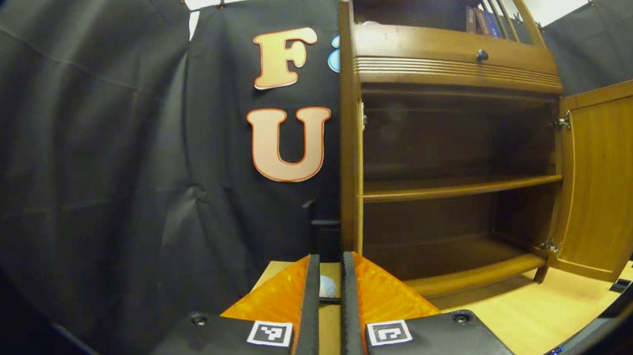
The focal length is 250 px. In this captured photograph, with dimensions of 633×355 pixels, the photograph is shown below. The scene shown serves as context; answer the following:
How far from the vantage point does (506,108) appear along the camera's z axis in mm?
550

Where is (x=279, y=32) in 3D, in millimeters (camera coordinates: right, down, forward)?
(-165, -701, 887)

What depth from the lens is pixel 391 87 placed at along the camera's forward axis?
1.379 ft

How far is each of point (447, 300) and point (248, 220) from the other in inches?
33.29

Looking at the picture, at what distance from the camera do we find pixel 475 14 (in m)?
0.535

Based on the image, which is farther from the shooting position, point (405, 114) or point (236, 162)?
point (236, 162)

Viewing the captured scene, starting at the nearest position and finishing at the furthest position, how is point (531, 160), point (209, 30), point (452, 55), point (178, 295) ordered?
point (452, 55) < point (531, 160) < point (178, 295) < point (209, 30)

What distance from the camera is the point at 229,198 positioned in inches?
40.96

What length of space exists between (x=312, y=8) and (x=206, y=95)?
66.6cm

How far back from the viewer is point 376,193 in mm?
462

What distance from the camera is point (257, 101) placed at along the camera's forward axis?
3.068ft

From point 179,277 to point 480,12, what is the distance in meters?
1.560

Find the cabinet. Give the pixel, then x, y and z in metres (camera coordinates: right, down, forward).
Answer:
(450, 153), at (0.462, -0.080, 0.769)

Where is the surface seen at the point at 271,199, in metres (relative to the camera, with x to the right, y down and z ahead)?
(-0.184, 0.106, 1.009)

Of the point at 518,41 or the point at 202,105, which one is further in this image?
the point at 202,105

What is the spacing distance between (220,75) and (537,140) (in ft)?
4.012

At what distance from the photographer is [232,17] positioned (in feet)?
3.000

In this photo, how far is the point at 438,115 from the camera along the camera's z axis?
751 mm
